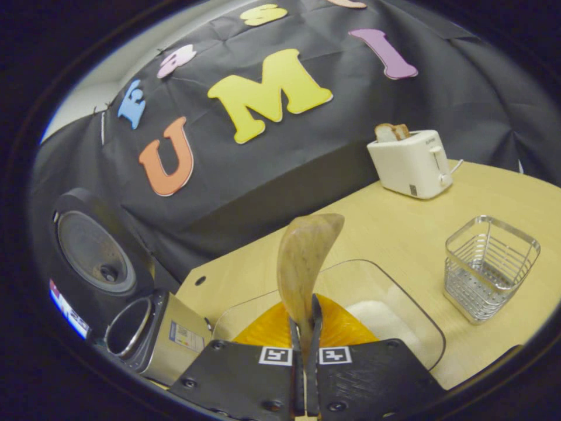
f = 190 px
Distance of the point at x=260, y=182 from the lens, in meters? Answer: around 0.633 m
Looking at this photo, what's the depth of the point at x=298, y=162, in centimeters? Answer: around 58.8 cm
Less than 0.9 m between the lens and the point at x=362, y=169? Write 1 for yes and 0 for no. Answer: 1
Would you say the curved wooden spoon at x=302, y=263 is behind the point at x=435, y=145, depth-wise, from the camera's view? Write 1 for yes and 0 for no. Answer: 0
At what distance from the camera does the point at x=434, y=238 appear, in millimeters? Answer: around 249 mm
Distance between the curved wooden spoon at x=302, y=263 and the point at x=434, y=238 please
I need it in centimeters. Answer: around 30.8 cm
